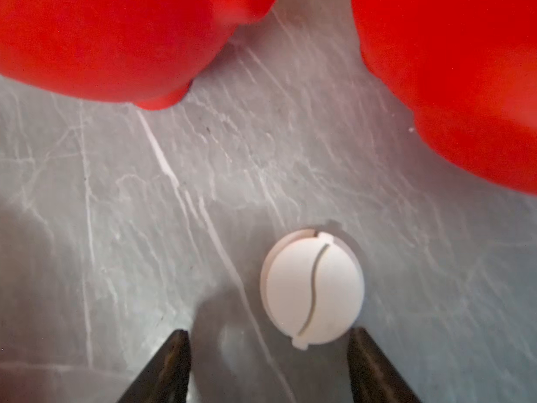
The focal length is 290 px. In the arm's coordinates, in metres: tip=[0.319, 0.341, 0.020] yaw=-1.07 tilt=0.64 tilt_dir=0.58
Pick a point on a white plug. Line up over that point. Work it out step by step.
White plug: pixel (312, 288)
Where the gripper would land: (272, 340)
Offset right in the picture: about 0.014 m
Offset up in the picture: about 0.017 m
Picture right, in the arm's axes = (cos(yaw), sin(yaw)) = (cos(-1.07), sin(-1.07)) = (0.480, -0.877)
Picture up, in the arm's axes = (-sin(yaw), cos(yaw)) = (0.877, 0.480)
Move = offset right * picture right + offset up * picture up = 0.014 * (0.480, -0.877) + 0.017 * (0.877, 0.480) = (0.022, -0.004) m
Target = tip + move = (0.319, 0.341) + (0.022, -0.004) = (0.341, 0.337) m
Distance to move = sqrt(0.022^2 + (-0.004)^2) = 0.022 m
Lined up before moving (within 0.02 m)? 0.022 >= 0.02, so no
